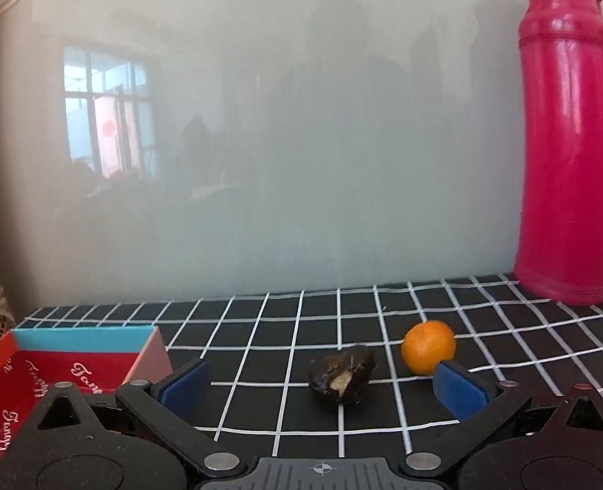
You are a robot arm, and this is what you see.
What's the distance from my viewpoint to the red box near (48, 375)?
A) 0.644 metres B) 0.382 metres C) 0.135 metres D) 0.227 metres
D

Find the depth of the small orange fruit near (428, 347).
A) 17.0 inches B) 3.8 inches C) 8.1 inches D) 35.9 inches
C

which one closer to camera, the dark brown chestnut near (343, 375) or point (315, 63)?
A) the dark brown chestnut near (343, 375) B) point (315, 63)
A

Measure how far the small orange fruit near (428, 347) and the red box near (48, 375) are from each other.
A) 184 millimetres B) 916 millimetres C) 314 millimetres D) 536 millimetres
C

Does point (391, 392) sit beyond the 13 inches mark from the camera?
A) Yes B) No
B

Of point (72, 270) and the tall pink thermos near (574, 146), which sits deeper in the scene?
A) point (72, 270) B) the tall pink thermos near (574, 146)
A

